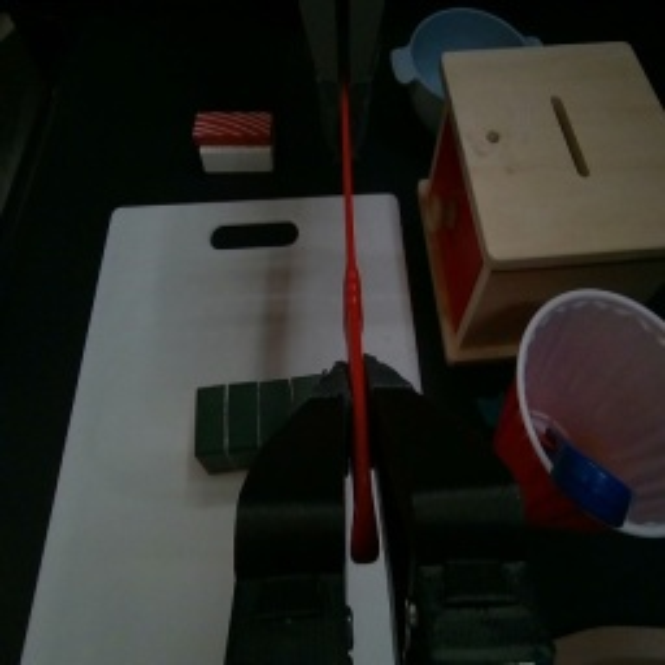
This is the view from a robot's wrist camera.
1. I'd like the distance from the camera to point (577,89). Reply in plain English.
Somewhere near 274 millimeters.
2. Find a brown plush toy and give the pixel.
I can't answer that: there isn't a brown plush toy in the photo.
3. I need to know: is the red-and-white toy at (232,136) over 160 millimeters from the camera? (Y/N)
Y.
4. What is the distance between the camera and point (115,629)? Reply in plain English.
About 258 millimeters.
